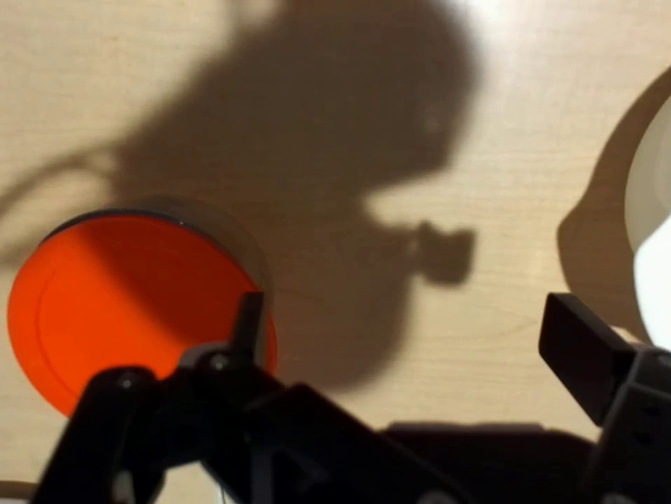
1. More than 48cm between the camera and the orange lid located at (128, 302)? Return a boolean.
false
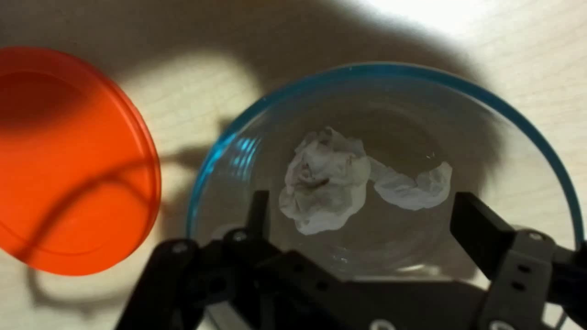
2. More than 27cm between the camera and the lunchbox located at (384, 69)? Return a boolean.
false
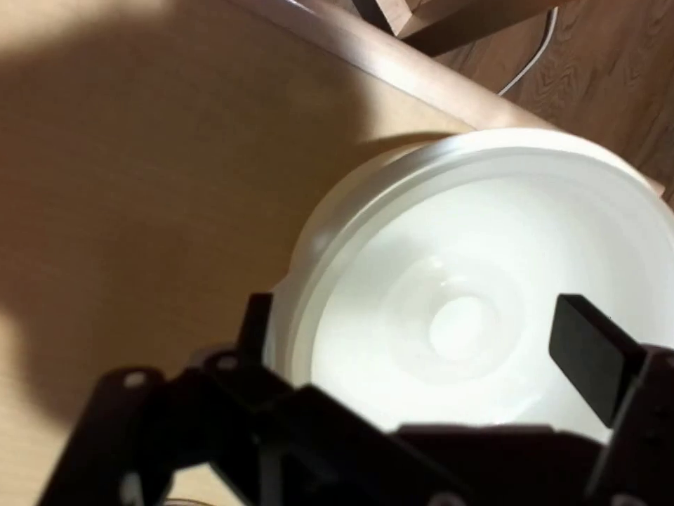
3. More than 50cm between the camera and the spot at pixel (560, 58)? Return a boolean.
true
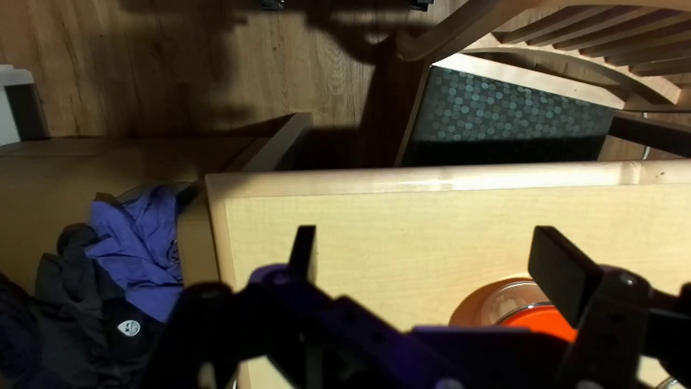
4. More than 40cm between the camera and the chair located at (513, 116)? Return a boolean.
true
